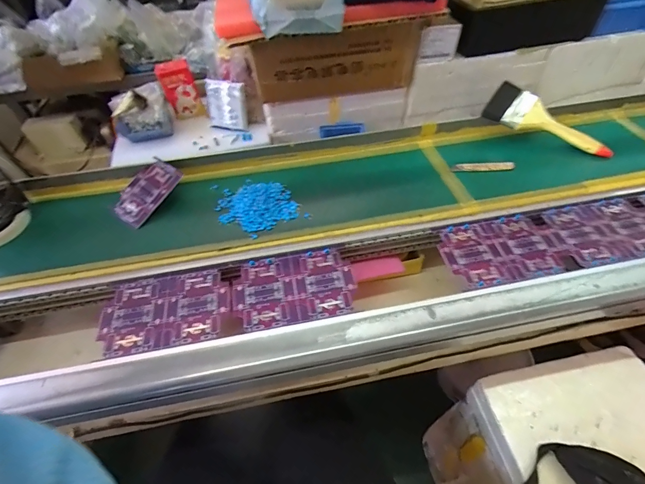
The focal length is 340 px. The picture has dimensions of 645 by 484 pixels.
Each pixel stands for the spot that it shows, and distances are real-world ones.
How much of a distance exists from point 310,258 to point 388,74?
0.437 m

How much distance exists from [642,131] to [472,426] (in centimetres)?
65.5

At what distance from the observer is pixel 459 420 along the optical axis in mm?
671

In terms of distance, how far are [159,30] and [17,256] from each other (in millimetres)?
687

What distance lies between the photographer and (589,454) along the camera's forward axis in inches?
19.33

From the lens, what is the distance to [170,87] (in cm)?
72.0

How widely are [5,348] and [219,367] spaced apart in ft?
1.288

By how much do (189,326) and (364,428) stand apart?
43.71 inches

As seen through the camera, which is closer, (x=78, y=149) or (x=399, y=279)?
(x=399, y=279)

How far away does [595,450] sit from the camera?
49.7 cm

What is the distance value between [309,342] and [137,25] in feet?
2.907

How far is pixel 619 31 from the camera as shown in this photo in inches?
31.11

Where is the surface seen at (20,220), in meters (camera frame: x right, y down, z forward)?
(-0.467, -0.034, 0.532)

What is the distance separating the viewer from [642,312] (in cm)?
54.2

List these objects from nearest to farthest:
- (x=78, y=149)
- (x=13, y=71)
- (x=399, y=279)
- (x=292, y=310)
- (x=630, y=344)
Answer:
(x=292, y=310)
(x=399, y=279)
(x=13, y=71)
(x=78, y=149)
(x=630, y=344)

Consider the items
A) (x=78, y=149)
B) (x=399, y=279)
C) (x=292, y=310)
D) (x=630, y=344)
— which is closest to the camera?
(x=292, y=310)

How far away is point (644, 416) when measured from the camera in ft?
1.765

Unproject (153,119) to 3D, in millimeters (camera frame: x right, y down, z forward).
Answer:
(-342, -248, 696)

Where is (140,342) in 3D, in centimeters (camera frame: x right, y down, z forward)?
(-21.9, 12.0, 41.4)

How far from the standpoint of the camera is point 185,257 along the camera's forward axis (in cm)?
47.6

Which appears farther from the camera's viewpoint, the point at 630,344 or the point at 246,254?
the point at 630,344

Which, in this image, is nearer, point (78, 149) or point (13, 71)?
point (13, 71)

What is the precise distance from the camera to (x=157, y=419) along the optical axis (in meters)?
0.457
